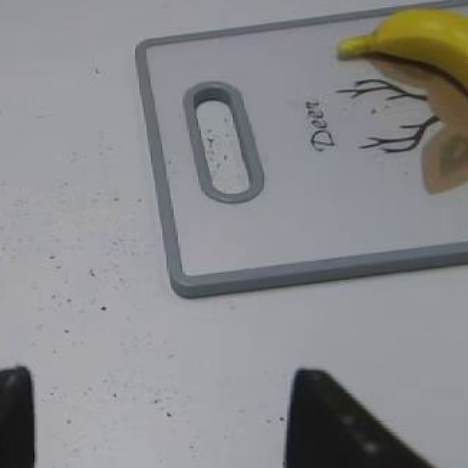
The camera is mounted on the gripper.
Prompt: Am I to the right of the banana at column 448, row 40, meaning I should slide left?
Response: No

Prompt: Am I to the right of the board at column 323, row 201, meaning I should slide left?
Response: No

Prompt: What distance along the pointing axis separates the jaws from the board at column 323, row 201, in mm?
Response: 306mm

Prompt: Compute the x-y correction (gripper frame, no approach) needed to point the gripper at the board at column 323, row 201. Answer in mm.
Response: 102mm right; 58mm down

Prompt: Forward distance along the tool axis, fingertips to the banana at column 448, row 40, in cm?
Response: 38.2cm

